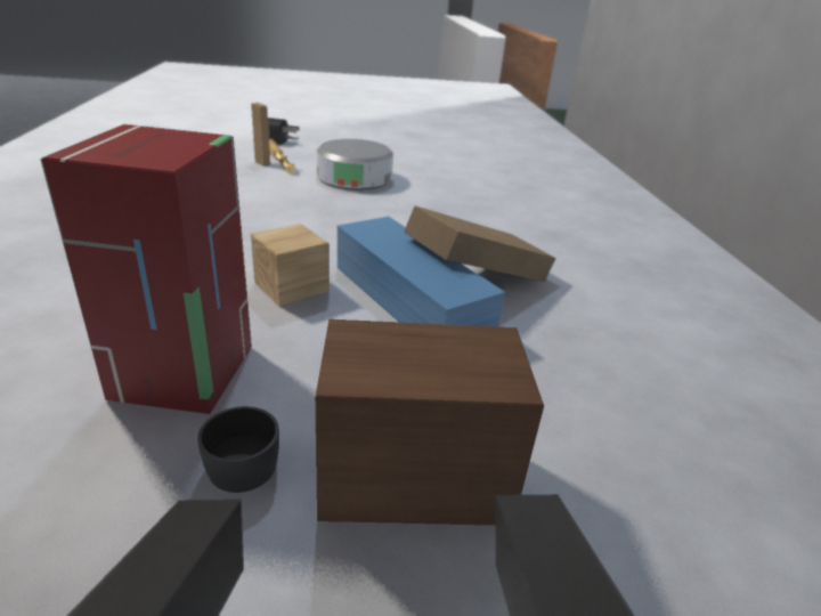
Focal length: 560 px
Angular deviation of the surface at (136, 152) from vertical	90°
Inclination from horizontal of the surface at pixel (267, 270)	90°
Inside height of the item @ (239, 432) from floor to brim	16 millimetres
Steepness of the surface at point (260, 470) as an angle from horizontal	84°
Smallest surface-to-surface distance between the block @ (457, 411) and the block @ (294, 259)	130 millimetres
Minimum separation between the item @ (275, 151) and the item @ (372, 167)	24 millimetres
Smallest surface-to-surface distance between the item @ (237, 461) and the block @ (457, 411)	21 millimetres
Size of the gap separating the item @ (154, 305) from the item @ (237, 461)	24 millimetres
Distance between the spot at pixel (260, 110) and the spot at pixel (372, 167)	145 millimetres
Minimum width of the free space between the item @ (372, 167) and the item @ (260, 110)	61 millimetres
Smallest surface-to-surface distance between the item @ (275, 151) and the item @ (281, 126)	12 millimetres
